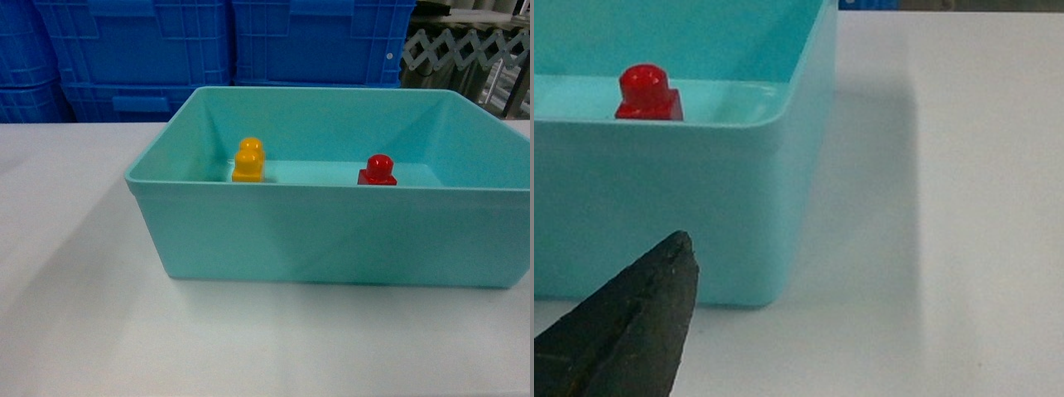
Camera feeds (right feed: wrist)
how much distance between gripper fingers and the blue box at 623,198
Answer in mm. 172 millimeters
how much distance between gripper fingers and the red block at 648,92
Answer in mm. 282 millimeters
